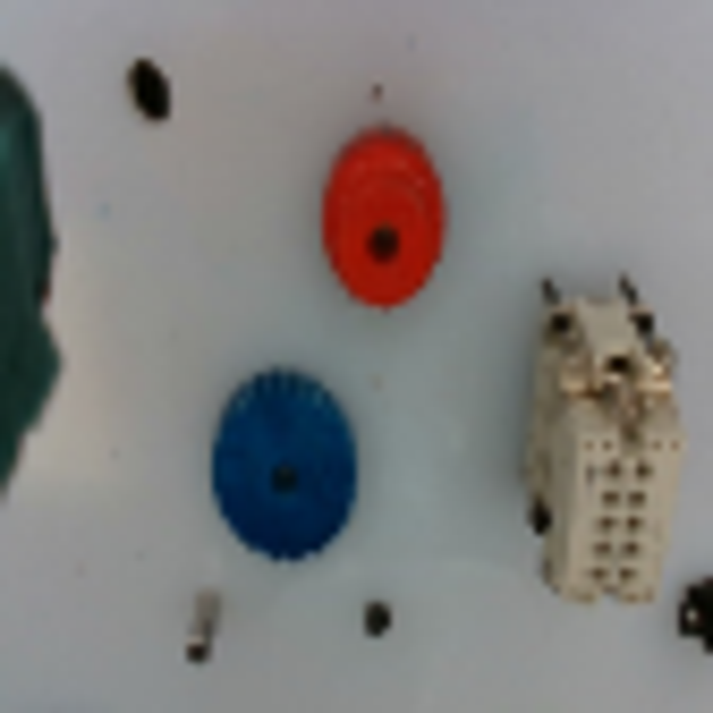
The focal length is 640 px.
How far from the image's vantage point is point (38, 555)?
0.295 meters

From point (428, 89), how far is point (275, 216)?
7.4 centimetres

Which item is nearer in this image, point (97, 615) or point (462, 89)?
point (462, 89)

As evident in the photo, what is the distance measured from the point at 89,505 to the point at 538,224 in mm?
234

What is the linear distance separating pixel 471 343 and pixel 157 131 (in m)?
0.148

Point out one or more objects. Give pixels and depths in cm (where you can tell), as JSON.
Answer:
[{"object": "pale ribbed block", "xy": [606, 445]}, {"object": "blue gear", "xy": [284, 462], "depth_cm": 25.5}]

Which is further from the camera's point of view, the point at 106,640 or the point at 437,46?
the point at 106,640

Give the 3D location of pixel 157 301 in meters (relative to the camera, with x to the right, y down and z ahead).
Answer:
(-0.082, -0.023, 0.253)

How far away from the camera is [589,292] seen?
0.251 metres

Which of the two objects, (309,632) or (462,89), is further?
(309,632)

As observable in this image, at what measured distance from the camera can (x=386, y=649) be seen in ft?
1.000

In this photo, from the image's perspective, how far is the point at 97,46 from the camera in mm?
221

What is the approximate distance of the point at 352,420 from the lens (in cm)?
26.6

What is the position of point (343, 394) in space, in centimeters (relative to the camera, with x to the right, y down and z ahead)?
(-0.7, 1.5, 26.4)

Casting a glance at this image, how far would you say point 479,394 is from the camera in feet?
0.853

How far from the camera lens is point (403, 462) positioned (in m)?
0.270

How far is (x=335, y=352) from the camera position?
0.847 ft

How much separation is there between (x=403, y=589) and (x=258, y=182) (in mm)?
192
